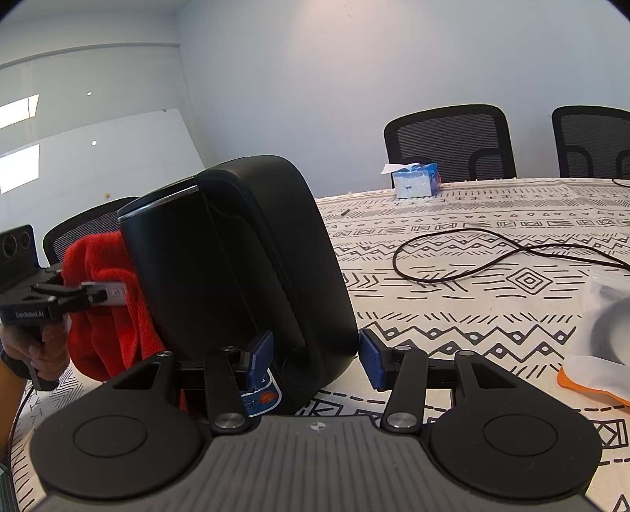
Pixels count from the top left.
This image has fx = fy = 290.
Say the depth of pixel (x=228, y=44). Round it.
About 1.7m.

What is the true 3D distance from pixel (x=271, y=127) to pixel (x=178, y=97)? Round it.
About 1.0m.

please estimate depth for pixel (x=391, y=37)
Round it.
About 1.3m.

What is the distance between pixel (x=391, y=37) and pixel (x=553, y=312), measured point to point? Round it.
About 1.8m.

